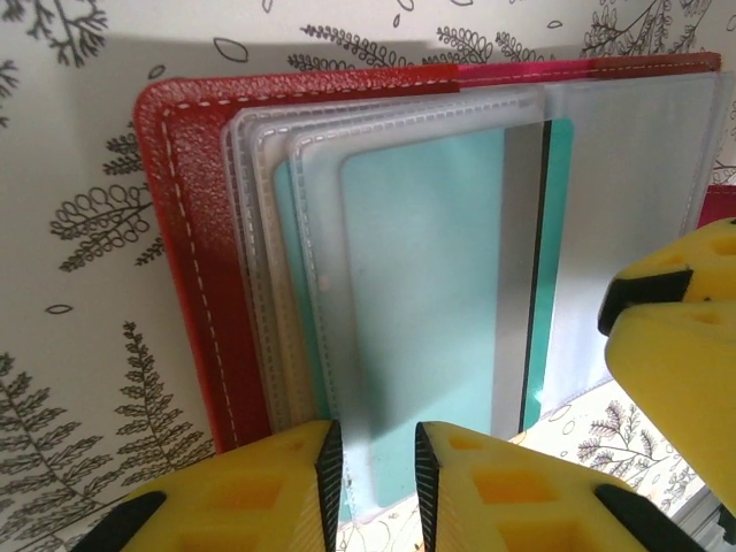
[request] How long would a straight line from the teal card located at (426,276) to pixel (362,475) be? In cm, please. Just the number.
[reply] 4.7
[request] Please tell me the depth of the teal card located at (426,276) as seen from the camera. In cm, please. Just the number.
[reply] 9.1
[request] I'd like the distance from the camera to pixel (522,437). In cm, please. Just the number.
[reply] 14.8
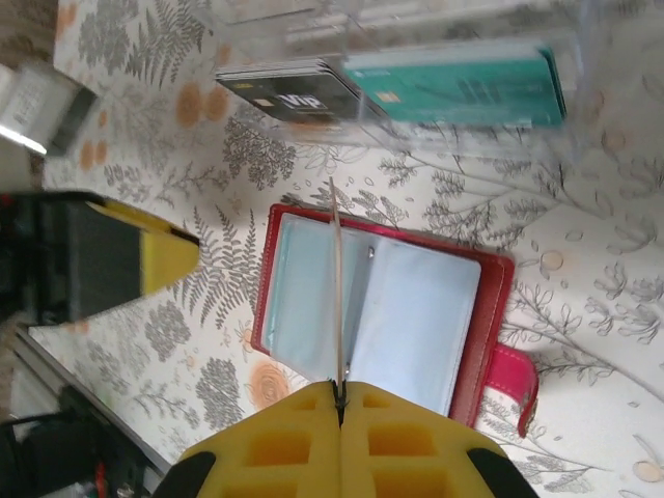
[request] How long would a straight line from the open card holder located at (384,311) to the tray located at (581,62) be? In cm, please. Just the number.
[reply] 14.8
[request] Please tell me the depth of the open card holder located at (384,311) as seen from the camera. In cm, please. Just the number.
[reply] 22.1
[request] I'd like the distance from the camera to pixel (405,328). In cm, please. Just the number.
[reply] 21.3
